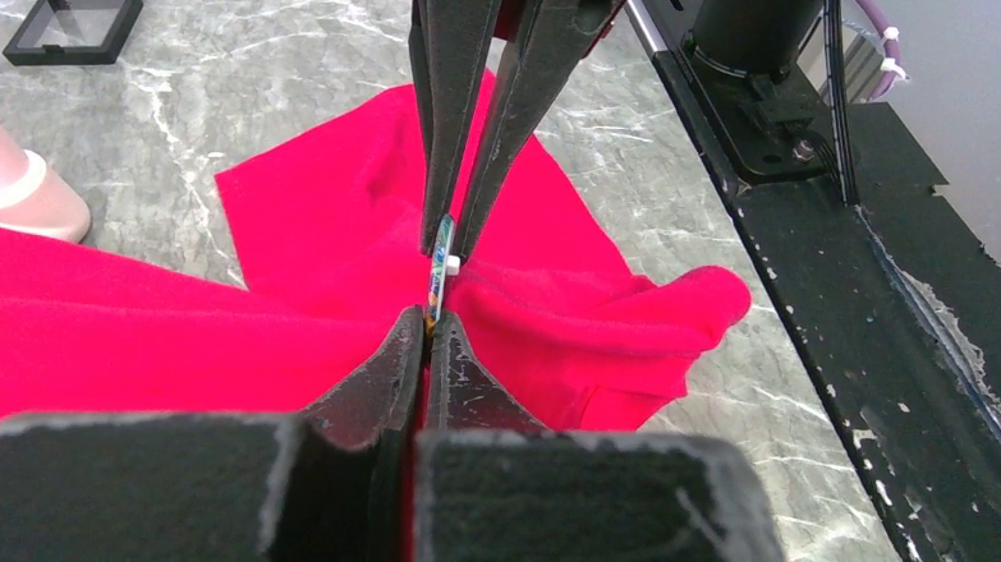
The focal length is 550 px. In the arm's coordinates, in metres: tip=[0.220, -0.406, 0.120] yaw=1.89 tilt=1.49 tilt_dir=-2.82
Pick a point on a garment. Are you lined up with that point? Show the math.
Garment: at (65, 328)
Where the gripper would land if it went straight down: (452, 437)
Gap right in the picture ≈ -0.176 m
Gap up in the picture ≈ 0.044 m
Picture right, in the arm's axes = (cos(yaw), sin(yaw)) = (cos(1.89), sin(1.89)) = (-0.314, 0.949)
Picture up, in the arm's axes = (-sin(yaw), cos(yaw)) = (-0.949, -0.314)
Move = gap right × picture right + gap up × picture up = -0.176 × (-0.314, 0.949) + 0.044 × (-0.949, -0.314) = (0.014, -0.181) m
New position = tip + move = (0.220, -0.406) + (0.014, -0.181) = (0.234, -0.587) m
Length of the move = √(0.014² + (-0.181)²) = 0.182 m
Lined up (within 0.02 m)? 0.182 ≥ 0.02, so no
